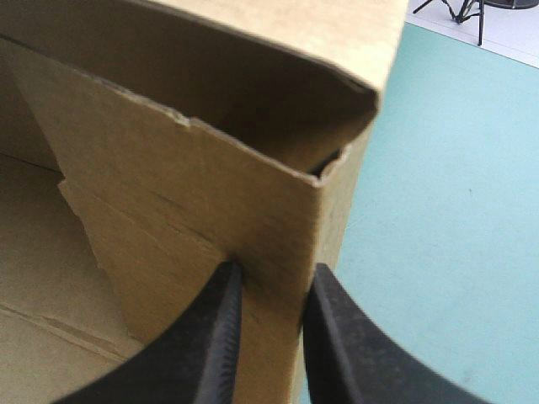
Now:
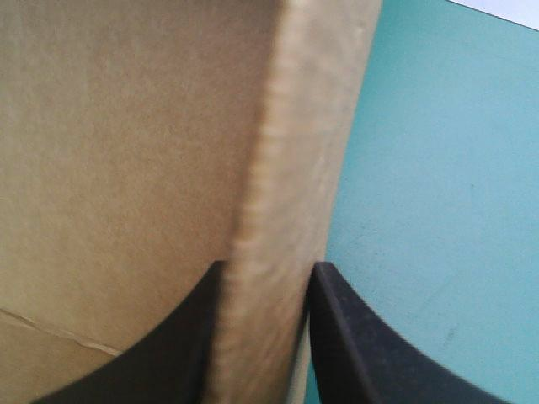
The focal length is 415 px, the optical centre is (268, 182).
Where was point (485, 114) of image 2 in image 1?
[477, 124]
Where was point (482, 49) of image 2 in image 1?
[465, 68]
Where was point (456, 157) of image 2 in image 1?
[451, 161]
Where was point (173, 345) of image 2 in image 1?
on the gripper
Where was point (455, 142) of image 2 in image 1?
[447, 146]
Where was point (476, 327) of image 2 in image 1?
[506, 369]
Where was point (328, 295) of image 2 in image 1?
on the gripper
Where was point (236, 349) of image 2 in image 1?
moved
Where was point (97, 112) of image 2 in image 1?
out of view
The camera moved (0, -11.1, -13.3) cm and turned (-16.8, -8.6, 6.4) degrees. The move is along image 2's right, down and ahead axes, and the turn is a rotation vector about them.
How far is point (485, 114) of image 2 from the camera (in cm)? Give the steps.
In image 1: (477, 124)
Lens distortion: small
Corrected for the turn = (477, 124) rotated by (16.8, 8.6, -6.4) degrees = (574, -56)
Parallax in y = -56 - 114 = -170 px
Pixels from centre = -56 - 182 = -238 px
Depth = (focal length * move down - pixels from centre * move ahead) / parallax = (415 * (-11.1) - (-238) * (-13.3)) / (-170) = (-4606.5 - 3165.4) / (-170) = -7771.9 / (-170) = 45.7 cm
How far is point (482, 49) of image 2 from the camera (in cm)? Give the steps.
In image 1: (465, 68)
Lens distortion: small
Corrected for the turn = (465, 68) rotated by (16.8, 8.6, -6.4) degrees = (562, -132)
Parallax in y = -132 - 49 = -181 px
Pixels from centre = -132 - 182 = -314 px
Depth = (focal length * move down - pixels from centre * move ahead) / parallax = (415 * (-11.1) - (-314) * (-13.3)) / (-181) = (-4606.5 - 4176.2) / (-181) = -8782.7 / (-181) = 48.5 cm
